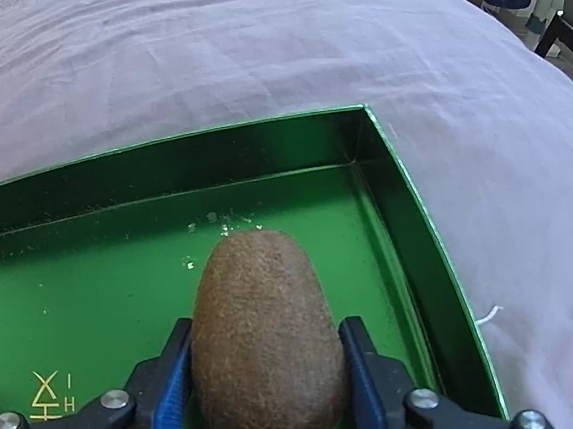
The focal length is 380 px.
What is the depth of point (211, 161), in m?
0.15
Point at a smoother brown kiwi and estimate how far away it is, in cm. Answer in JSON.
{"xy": [264, 343], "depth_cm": 9.1}
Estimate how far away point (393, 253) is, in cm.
14.0
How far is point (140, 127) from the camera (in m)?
0.18
